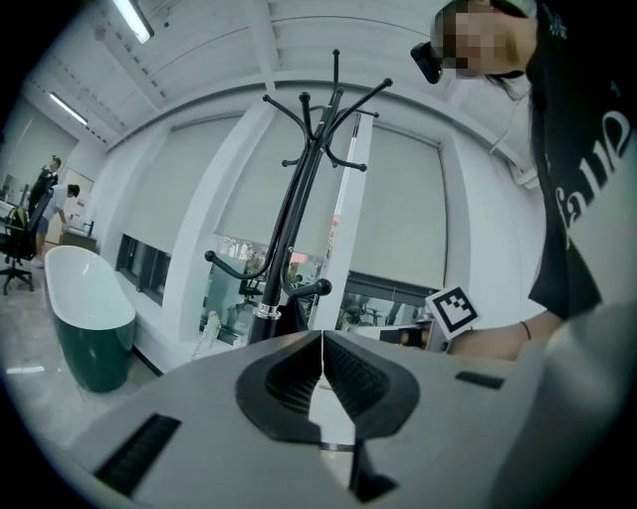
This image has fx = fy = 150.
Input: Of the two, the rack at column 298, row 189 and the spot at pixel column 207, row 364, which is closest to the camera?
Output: spot at pixel column 207, row 364
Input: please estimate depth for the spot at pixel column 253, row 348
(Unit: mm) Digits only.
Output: 78
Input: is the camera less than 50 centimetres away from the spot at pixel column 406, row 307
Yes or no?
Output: no
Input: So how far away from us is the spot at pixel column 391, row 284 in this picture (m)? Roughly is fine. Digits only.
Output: 0.95
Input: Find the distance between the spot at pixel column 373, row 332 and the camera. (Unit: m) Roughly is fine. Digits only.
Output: 0.21
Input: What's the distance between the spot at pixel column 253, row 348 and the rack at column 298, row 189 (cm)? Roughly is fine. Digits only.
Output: 29
